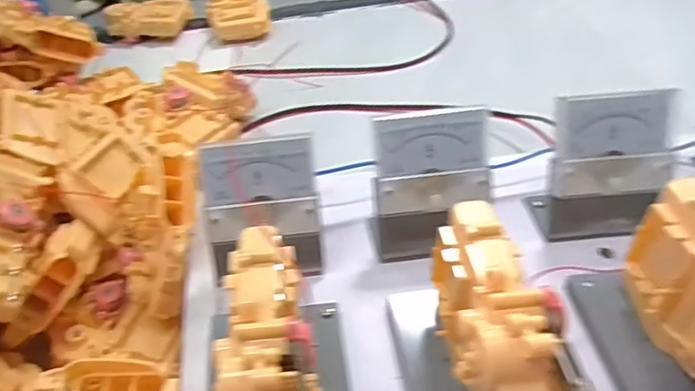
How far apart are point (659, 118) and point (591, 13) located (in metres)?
0.432

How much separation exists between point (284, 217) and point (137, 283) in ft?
0.345

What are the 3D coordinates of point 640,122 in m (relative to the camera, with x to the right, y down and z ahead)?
(0.162, -0.039, 0.341)

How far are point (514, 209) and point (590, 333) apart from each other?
9.8 centimetres

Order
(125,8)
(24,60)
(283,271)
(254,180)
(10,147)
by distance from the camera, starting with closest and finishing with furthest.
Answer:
(283,271)
(254,180)
(10,147)
(24,60)
(125,8)

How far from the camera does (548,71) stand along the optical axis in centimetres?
64.9

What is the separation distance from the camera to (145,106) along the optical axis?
0.466 meters

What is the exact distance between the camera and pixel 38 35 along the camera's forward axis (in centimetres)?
48.4

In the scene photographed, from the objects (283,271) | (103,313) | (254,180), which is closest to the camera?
(283,271)

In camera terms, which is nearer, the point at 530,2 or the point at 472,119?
the point at 472,119

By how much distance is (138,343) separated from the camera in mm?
368

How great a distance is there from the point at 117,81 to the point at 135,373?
30.8 centimetres

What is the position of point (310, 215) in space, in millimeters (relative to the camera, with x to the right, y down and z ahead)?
(-21, 12, 317)

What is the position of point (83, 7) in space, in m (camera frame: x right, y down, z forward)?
(-0.358, -0.252, 0.768)

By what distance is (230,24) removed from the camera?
0.661 metres

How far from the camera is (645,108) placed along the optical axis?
33.8 centimetres

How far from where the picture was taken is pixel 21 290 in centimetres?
30.7

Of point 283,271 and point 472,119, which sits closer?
point 283,271

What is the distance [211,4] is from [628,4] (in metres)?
0.495

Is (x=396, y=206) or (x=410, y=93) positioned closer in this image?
(x=396, y=206)

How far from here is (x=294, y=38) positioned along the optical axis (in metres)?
0.687

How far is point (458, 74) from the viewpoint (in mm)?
644

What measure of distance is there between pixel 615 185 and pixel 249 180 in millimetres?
206
